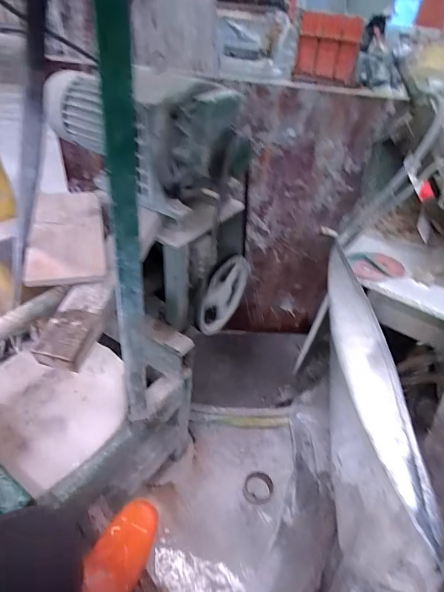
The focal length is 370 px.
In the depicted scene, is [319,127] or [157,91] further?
[319,127]

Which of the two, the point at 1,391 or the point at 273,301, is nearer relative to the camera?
the point at 1,391

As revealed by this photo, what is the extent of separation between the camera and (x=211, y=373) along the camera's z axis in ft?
4.605

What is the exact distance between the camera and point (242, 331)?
1586mm

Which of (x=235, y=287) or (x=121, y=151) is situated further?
(x=235, y=287)

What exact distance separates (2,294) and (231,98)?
0.634 m

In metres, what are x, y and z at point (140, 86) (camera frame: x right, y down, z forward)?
(-0.152, -0.391, 0.693)

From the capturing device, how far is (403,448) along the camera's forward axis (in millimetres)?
527

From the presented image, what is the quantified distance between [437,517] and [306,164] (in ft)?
3.002

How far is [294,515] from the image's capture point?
1054 mm

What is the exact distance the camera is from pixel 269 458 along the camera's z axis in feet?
3.885

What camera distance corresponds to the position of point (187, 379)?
926mm

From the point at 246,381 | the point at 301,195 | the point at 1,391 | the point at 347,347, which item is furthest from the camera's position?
the point at 246,381

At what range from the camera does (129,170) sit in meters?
0.469

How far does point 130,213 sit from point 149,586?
0.647 meters

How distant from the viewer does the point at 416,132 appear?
2.226 ft

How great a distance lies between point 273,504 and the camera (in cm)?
108.5

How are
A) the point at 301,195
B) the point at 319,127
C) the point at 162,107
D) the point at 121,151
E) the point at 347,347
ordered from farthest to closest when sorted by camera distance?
the point at 301,195, the point at 319,127, the point at 347,347, the point at 162,107, the point at 121,151

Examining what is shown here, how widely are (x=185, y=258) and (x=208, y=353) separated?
2.510ft

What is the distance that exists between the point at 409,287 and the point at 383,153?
308 mm

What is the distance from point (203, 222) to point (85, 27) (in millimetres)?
1347

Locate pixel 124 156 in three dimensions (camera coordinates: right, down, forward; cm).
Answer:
(-11.9, -16.9, 45.1)

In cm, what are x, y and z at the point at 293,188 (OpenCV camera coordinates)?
(21.6, -32.2, 111.5)
